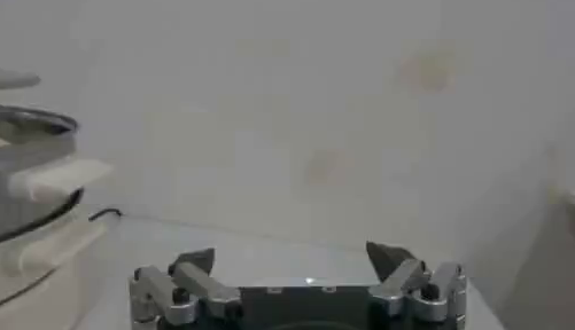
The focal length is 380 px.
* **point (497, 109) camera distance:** 23.5 inches
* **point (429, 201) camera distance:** 25.1 inches
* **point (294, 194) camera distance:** 25.9 inches
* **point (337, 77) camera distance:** 24.0 inches
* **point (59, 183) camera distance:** 11.4 inches
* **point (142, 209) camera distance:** 27.4 inches
